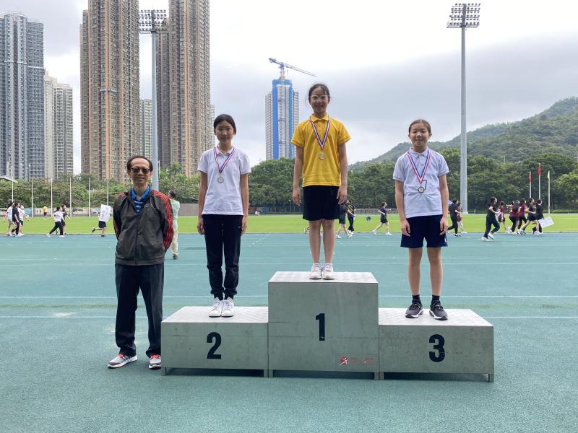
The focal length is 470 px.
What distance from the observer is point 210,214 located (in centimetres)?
443

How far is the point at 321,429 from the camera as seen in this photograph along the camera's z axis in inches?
113

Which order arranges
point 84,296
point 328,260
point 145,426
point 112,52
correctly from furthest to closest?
point 112,52 → point 84,296 → point 328,260 → point 145,426

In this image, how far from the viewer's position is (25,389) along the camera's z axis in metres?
3.57

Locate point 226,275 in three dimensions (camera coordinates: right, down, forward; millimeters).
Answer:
(-607, 572, 4551)

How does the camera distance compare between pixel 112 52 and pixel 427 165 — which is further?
pixel 112 52

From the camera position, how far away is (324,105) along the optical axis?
15.0 feet

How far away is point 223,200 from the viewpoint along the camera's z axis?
173 inches

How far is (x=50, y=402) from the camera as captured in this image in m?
3.32

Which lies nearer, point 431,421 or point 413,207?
point 431,421

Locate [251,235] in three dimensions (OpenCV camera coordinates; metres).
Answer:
(-1.93, 1.00, 24.36)

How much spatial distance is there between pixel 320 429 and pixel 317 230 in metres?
2.09

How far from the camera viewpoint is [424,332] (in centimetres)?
379

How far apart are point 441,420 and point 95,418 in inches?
88.1

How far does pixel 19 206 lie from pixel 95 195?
54.8 metres

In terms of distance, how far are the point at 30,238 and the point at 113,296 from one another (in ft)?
62.0

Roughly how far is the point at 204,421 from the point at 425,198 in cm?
269

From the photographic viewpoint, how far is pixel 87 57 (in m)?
76.4

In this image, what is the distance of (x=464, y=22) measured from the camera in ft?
139

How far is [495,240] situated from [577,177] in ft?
201

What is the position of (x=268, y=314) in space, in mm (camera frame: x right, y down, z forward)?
(-179, 850, 4070)

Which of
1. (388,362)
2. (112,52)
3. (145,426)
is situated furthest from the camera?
(112,52)

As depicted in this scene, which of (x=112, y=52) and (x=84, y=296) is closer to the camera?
(x=84, y=296)
